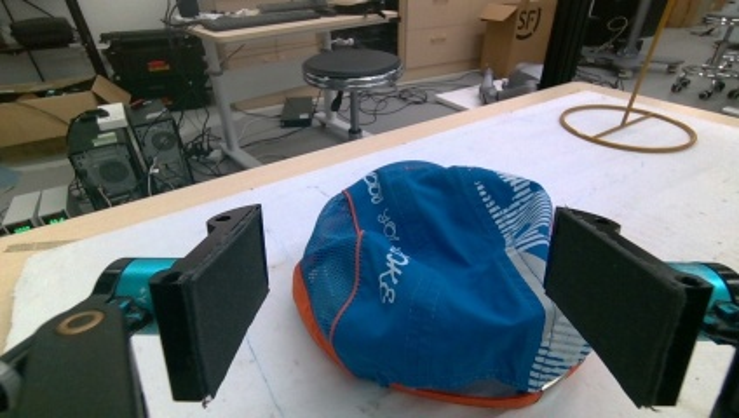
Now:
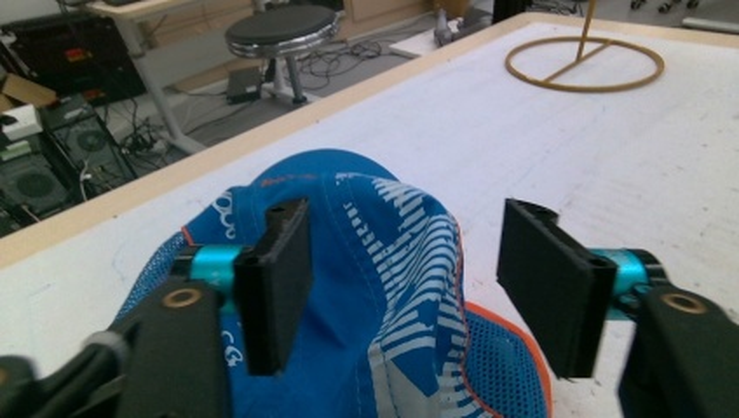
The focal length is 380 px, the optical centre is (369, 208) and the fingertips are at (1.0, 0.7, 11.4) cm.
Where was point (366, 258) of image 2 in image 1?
[487, 215]
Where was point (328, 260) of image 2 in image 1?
[458, 216]
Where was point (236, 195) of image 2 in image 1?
[383, 174]
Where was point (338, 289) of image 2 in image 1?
[466, 233]
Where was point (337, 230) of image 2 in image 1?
[468, 198]
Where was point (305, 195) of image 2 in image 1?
[445, 176]
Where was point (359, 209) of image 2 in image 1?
[485, 186]
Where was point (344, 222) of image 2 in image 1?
[473, 192]
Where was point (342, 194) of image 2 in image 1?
[473, 176]
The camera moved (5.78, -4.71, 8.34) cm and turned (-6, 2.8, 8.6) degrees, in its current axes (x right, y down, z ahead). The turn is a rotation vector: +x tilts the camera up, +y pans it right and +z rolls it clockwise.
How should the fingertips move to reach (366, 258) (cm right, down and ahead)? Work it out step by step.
In image 1: (487, 215)
Lens distortion: small
With the camera's turn undone = (487, 215) rotated by (6, -2.8, -8.6) degrees = (464, 159)
Disparity in y = 159 - 258 = -99 px
Pixels from centre = 159 - 208 = -49 px
Depth = (focal length × move down - pixels from centre × move ahead) / disparity = (380 × (-4.71) - (-49) × 8.34) / (-99) = (-1789.8 - (-408.66)) / (-99) = -1381.14 / (-99) = 14.0 cm
Right of the camera = (x - centre x) × depth / focal length = (366 - 369) × 14.0 / 380 = -0.1 cm
Down from the camera = (y - centre y) × depth / focal length = (258 - 208) × 14.0 / 380 = 1.8 cm
Offset = (right, down, depth) - fingertips = (-0.1, 1.8, 14.0) - (1.0, 0.7, 11.4) = (-1.1, 1.1, 2.6) cm
Between the fingers? no
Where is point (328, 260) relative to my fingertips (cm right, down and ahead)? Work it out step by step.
In image 1: (458, 216)
Lens distortion: small
With the camera's turn undone = (458, 216) rotated by (6, -2.8, -8.6) degrees = (436, 164)
Disparity in x = 436 - 328 = 108 px
Pixels from centre = 436 - 369 = 67 px
Depth = (focal length × move right - pixels from centre × move ahead) / disparity = (380 × 5.78 - 67 × 8.34) / 108 = (2196.4 - 558.78) / 108 = 1637.62 / 108 = 15.2 cm
Right of the camera = (x - centre x) × depth / focal length = (328 - 369) × 15.2 / 380 = -1.6 cm
Down from the camera = (y - centre y) × depth / focal length = (260 - 208) × 15.2 / 380 = 2.1 cm
Offset = (right, down, depth) - fingertips = (-1.6, 2.1, 15.2) - (1.0, 0.7, 11.4) = (-2.6, 1.4, 3.8) cm
Between the fingers? no
